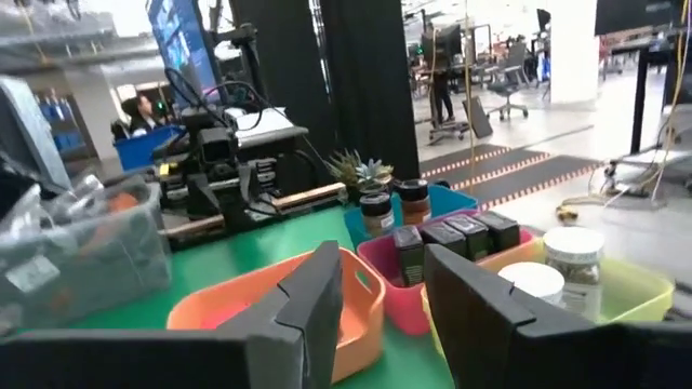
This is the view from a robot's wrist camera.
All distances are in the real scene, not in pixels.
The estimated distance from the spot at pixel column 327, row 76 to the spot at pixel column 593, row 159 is 2.69 meters.
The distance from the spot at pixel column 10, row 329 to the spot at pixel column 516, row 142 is 4.55 meters.
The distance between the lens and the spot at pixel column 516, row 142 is 4.20 meters.
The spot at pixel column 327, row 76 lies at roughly 2.17 meters from the camera.
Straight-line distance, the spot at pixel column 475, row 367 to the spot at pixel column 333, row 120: 2.25 meters.
